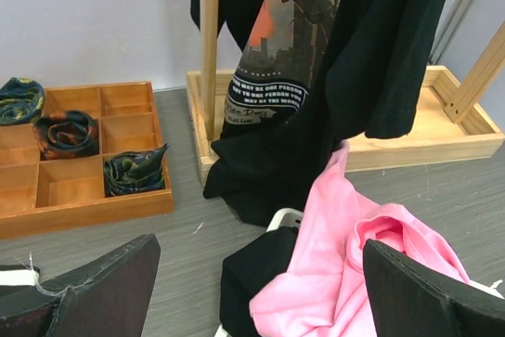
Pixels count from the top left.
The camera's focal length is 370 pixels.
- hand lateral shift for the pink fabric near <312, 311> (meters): 0.039 to the right
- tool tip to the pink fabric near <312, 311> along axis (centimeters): 3.6
